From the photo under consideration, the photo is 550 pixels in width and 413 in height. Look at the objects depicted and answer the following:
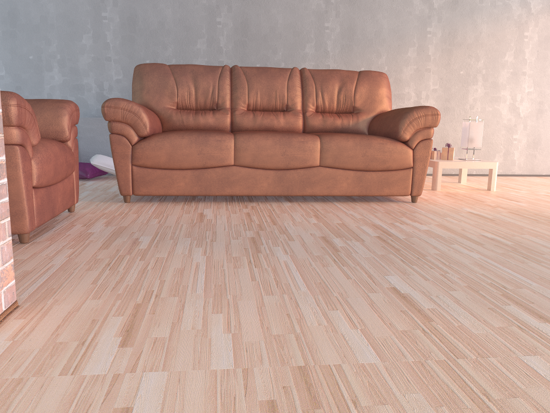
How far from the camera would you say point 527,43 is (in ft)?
16.2

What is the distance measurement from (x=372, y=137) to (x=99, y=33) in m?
2.85

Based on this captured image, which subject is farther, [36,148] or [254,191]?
[254,191]

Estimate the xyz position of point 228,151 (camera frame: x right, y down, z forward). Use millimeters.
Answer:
(-295, -347, 3028)

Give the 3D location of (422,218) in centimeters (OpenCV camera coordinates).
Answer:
(84, 7, 273)

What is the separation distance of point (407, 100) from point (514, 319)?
3899 millimetres

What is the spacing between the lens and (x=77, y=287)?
59.3 inches

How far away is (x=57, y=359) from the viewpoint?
1054 mm

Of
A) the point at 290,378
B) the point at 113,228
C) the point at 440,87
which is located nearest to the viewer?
the point at 290,378

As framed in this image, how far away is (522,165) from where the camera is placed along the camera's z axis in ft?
17.0

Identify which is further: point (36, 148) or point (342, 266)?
point (36, 148)

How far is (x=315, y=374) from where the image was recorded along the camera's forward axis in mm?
1015

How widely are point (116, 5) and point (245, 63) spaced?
1.29m

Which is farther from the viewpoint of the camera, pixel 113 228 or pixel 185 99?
pixel 185 99

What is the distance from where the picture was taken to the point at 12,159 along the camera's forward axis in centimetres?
188

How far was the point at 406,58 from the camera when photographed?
15.8ft

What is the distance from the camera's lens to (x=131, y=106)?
291 cm

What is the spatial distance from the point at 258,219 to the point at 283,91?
147cm

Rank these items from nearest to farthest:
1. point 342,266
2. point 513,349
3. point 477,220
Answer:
point 513,349, point 342,266, point 477,220

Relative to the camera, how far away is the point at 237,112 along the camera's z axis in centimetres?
362

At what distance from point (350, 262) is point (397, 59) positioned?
3548 mm

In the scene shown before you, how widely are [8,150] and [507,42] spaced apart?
4.83 m

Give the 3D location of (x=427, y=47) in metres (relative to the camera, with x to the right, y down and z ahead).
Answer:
(1.55, -1.61, 4.82)
